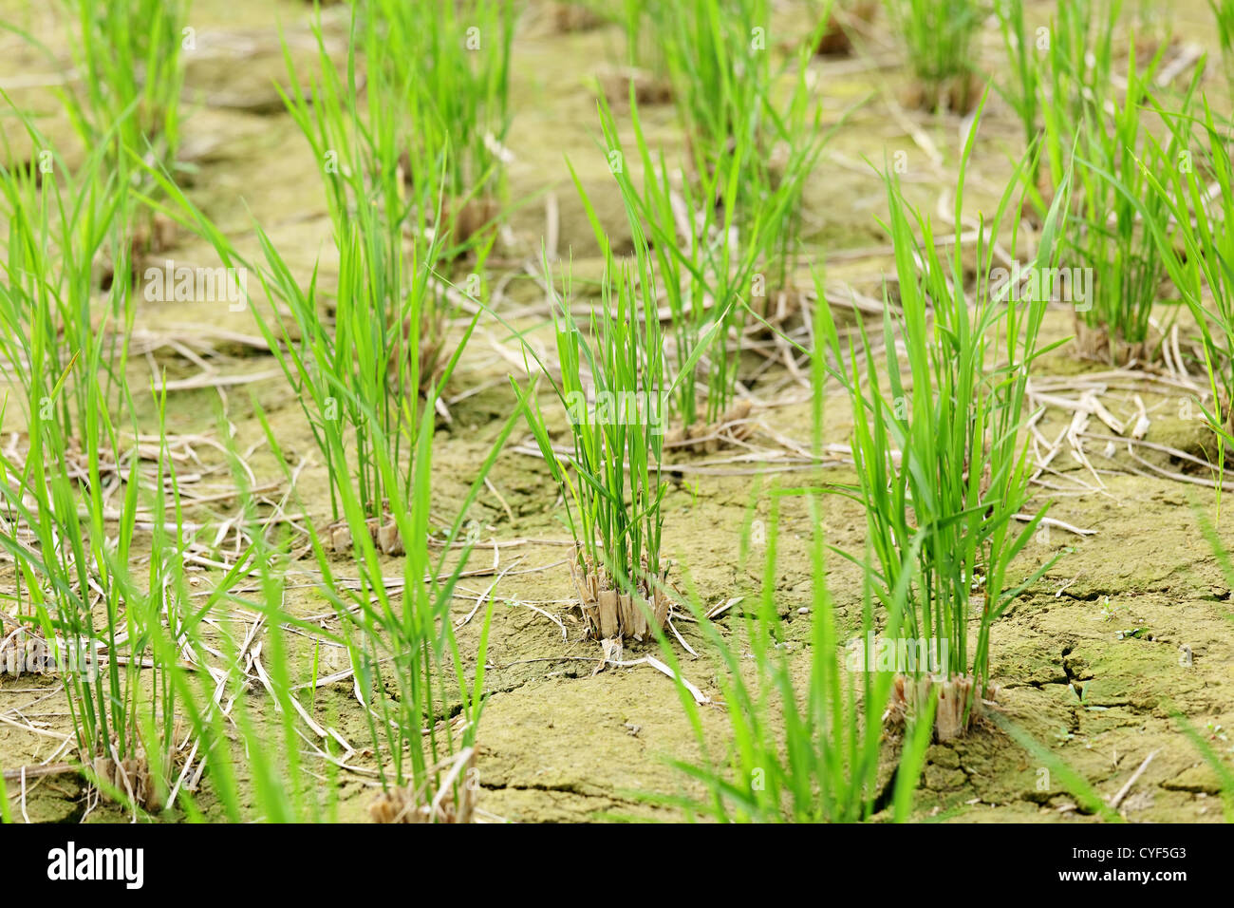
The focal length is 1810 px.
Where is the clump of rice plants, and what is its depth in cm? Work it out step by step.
Position in the image: (945, 448)
Edge pixels: (941, 735), (975, 122)
Size in pixels = sqrt((975 - 941)**2 + (735 - 122)**2) = 614 px
Actual size ~ 41.0 cm
Depth = focal length * actual size / size in pixels = 1810 * 41.0 / 614 = 120.9 cm
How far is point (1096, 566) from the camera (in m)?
1.397
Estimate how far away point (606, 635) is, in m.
1.358
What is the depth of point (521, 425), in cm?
170.7
